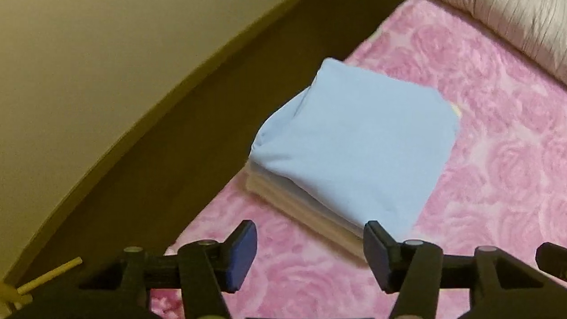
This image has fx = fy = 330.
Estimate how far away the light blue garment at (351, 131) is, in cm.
46.0
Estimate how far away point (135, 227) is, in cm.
101.2
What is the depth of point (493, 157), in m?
0.53
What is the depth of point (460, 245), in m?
0.45
